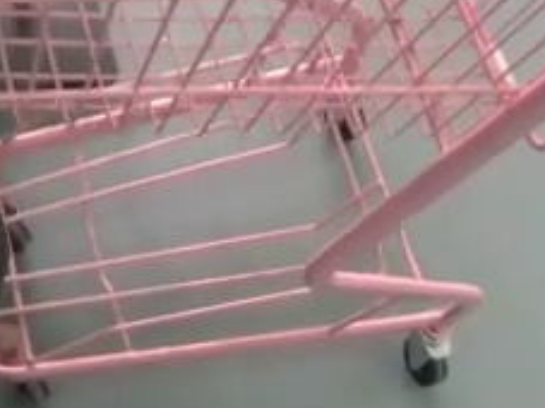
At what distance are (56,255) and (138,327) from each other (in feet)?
0.48

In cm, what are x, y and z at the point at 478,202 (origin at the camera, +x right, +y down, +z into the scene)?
(30.9, 0.1, 120.6)

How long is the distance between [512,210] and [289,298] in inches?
15.96

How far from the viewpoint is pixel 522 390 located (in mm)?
1083

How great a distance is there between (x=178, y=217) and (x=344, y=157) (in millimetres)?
250

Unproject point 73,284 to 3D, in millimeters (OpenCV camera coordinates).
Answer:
(-251, 102, 978)

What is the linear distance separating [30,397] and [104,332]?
0.12 metres

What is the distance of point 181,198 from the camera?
1.06m

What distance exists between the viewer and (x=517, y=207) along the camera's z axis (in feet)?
3.99

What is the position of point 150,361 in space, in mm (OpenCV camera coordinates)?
(-143, 184, 904)

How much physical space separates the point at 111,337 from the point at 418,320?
38.5cm

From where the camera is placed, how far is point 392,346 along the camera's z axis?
1.07 meters

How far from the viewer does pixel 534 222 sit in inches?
47.80

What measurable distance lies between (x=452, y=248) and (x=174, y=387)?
0.46 metres

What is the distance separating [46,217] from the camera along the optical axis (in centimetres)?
101.7

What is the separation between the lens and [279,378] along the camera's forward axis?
3.329ft

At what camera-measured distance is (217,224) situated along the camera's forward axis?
104.9 centimetres

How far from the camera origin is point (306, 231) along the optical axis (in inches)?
41.73
